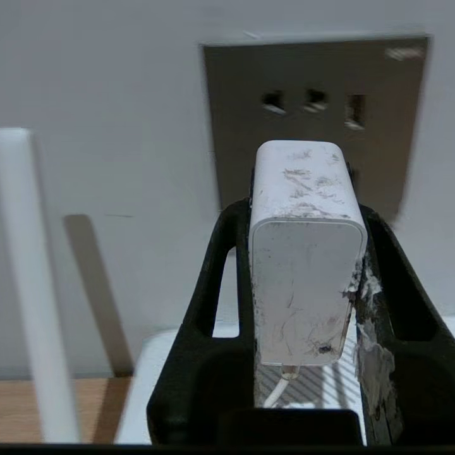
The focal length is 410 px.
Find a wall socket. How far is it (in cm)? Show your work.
Position in the image: (327, 90)
Edges: (212, 136), (413, 127)
Apparent size = √((413 − 212)² + (136 − 127)²) = 201 px
True size ≈ 8.8 cm
Distance from the camera = focal length × true size / apparent size = 410 × 8.8 / 201 = 18.0 cm
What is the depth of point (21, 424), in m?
0.239
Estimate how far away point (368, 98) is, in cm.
17.3
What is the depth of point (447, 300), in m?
0.242
